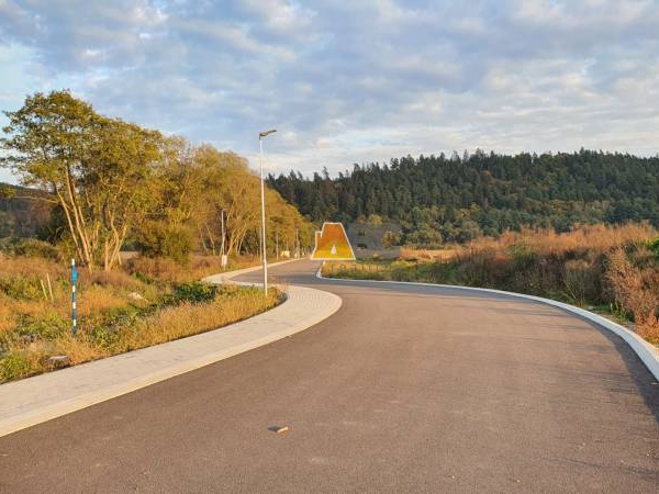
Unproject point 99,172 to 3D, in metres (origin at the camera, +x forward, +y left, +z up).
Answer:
(33.82, 13.63, 4.40)

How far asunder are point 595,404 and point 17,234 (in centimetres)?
8933

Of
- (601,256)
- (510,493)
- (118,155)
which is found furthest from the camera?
(118,155)

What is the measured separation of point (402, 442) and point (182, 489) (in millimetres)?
1938

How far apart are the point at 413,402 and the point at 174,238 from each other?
3740 centimetres

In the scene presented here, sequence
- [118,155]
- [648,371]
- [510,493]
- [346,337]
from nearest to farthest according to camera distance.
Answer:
[510,493] < [648,371] < [346,337] < [118,155]

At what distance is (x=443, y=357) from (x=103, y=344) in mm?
6284

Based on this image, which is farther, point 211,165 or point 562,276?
point 211,165

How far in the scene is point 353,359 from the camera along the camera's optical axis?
8898 millimetres

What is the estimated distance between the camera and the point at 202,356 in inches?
358

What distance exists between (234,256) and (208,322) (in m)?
51.3

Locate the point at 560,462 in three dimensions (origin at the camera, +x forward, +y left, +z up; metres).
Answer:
(4.51, -1.91, -1.78)

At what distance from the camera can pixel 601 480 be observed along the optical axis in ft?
13.7

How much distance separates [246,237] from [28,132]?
44.9m

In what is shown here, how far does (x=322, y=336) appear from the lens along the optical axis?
11.4 metres

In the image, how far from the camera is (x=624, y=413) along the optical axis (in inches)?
232

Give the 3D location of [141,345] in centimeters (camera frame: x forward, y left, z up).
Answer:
(1068, 354, -185)

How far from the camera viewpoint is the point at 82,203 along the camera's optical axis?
35748 millimetres

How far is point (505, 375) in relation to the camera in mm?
7614

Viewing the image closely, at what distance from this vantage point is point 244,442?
5.16m

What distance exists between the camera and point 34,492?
4.29 meters

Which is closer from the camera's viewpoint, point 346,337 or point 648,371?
point 648,371

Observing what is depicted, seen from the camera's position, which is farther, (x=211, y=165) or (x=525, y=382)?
(x=211, y=165)
